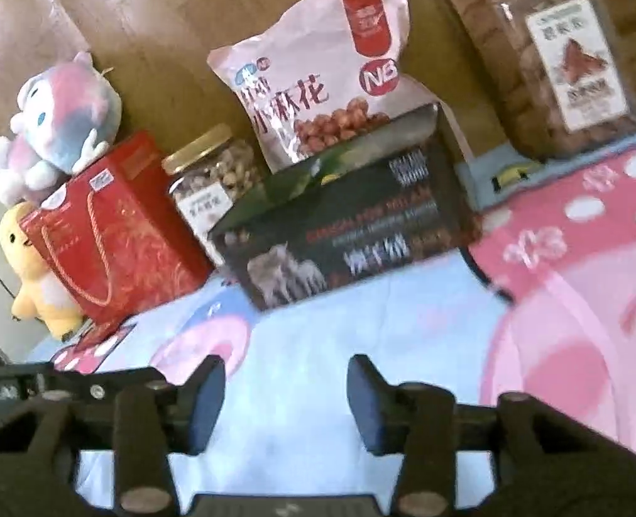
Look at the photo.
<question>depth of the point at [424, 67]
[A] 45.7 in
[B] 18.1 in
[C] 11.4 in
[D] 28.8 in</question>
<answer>B</answer>
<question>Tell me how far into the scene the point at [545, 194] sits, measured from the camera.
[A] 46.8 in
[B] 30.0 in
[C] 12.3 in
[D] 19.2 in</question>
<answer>C</answer>
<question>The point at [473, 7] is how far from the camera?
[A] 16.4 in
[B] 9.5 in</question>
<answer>A</answer>
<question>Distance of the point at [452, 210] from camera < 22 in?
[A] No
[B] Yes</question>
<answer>B</answer>
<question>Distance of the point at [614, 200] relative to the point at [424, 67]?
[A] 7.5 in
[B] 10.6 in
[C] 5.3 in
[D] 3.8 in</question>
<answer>B</answer>
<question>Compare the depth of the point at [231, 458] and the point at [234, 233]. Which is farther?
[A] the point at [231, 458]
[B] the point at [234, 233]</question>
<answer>B</answer>
